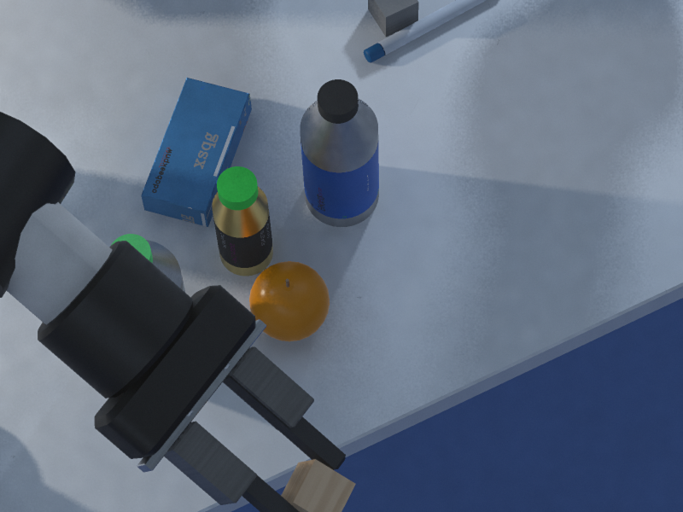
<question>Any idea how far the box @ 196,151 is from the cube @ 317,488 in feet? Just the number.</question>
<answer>1.8</answer>
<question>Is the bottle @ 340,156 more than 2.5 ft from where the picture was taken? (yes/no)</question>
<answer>yes</answer>
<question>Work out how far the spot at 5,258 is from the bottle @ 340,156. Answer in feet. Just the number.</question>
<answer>1.6</answer>
